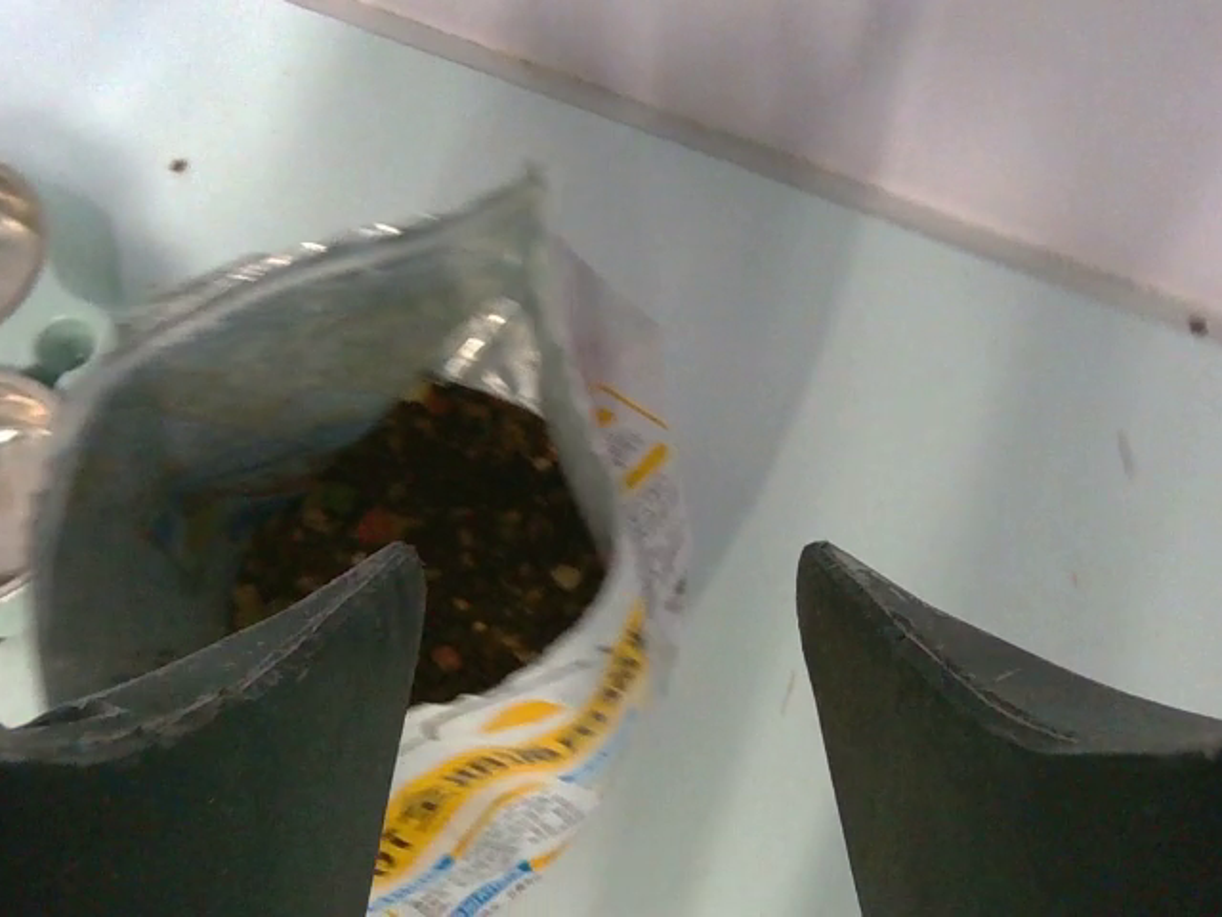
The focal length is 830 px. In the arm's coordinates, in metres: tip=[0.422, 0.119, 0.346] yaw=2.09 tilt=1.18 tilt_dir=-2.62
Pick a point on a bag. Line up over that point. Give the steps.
Bag: pixel (268, 362)
Spot straight below the gripper: (609, 590)
Gap right in the image ~ -0.099 m
Gap up in the image ~ 0.070 m
Image right, in the arm's axes = (cos(yaw), sin(yaw)) = (cos(2.09), sin(2.09)) = (-0.496, 0.868)
Image up, in the arm's axes = (-sin(yaw), cos(yaw)) = (-0.868, -0.496)
Move = gap right * image right + gap up * image up = -0.099 * (-0.496, 0.868) + 0.070 * (-0.868, -0.496) = (-0.012, -0.121) m
New position = tip + move = (0.422, 0.119) + (-0.012, -0.121) = (0.410, -0.002) m
Length of the move = sqrt((-0.012)**2 + (-0.121)**2) = 0.122 m
Lined up already (within 0.02 m)? 0.122 >= 0.02, so no
